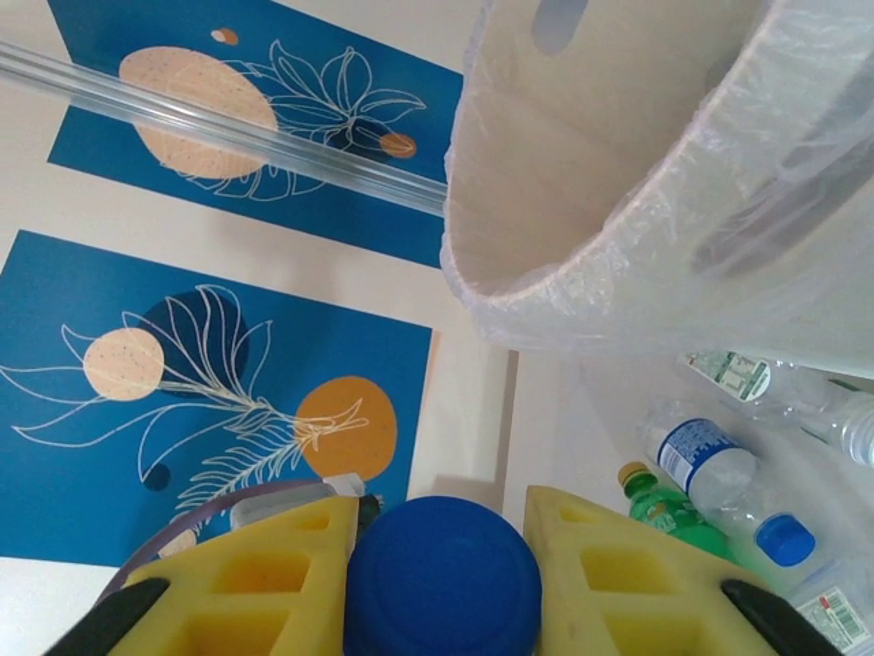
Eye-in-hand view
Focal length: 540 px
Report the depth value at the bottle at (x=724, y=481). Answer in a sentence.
In camera coordinates, the bottle at (x=724, y=481) has a depth of 38.3 cm.
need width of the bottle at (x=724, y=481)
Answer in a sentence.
The span of the bottle at (x=724, y=481) from edge to edge is 5.8 cm.
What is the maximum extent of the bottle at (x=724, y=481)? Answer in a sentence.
Tip to tip, the bottle at (x=724, y=481) measures about 15.3 cm.
